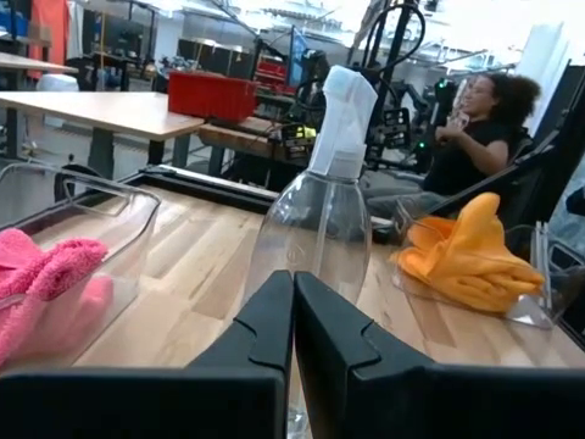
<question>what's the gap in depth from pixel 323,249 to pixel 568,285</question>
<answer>36.5 cm.</answer>
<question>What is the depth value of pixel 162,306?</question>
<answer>40.8 cm.</answer>
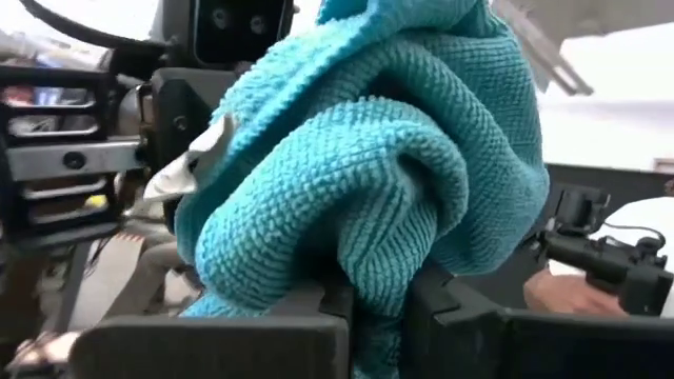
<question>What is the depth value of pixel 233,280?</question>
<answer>7.8 cm.</answer>
